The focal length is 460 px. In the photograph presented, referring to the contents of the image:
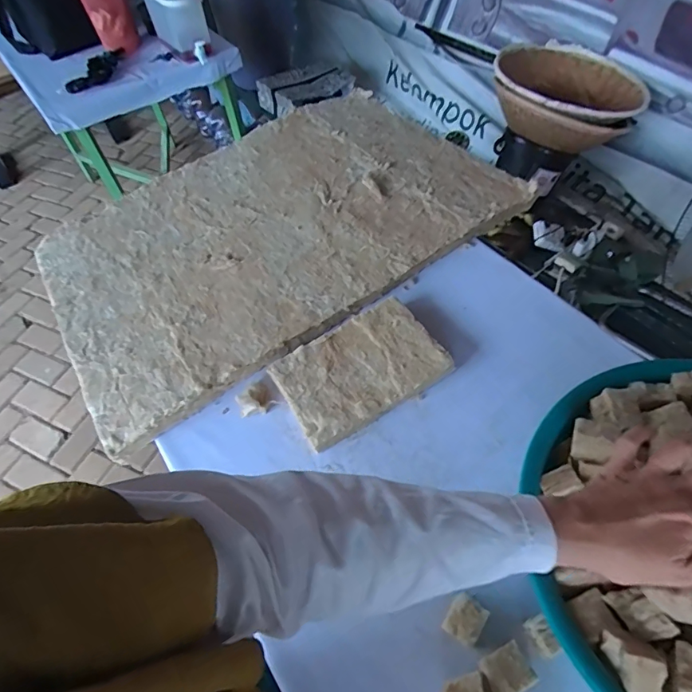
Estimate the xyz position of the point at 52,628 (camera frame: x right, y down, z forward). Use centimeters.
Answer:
(-11.9, 11.5, 18.7)

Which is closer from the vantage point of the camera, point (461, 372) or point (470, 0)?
point (461, 372)

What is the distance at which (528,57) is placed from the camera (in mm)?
1432

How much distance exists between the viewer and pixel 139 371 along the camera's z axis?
2.145 ft

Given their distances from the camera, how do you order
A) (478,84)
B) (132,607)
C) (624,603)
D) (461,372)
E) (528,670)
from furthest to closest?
(478,84)
(461,372)
(528,670)
(624,603)
(132,607)

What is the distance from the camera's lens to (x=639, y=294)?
1199 millimetres

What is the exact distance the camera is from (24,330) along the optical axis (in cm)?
168.7

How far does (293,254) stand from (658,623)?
25.37 inches

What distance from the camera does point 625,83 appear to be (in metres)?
1.353

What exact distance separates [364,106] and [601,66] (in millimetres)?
851

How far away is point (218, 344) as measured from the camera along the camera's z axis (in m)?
0.676

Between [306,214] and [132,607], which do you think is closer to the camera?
[132,607]

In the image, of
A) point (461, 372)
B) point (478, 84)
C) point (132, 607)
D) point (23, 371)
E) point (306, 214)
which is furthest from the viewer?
point (478, 84)

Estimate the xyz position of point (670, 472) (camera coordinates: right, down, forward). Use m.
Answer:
(0.240, 0.093, 0.340)

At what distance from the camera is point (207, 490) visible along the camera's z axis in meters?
0.300

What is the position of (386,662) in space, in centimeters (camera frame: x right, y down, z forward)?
(4.1, 31.9, 46.6)

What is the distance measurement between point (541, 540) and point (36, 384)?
173.9cm

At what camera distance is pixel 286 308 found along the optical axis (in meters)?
0.707

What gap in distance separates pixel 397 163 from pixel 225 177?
347 millimetres

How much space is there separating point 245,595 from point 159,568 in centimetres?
7.0

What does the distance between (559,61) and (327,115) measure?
911 millimetres

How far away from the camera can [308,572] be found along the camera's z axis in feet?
0.966

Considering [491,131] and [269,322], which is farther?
[491,131]
